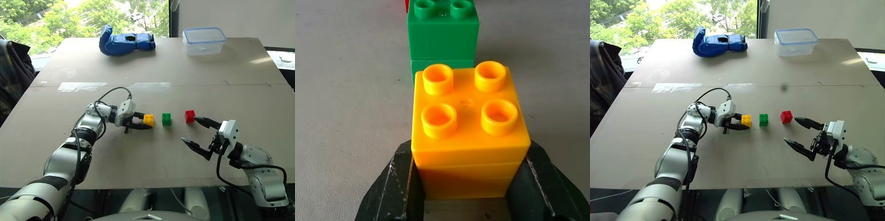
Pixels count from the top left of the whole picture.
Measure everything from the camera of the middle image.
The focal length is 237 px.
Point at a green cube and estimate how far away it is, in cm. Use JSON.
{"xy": [443, 27], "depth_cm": 10.2}
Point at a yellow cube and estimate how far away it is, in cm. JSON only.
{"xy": [467, 129], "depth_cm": 7.0}
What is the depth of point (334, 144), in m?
0.106
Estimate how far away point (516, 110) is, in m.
0.067
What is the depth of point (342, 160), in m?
0.101
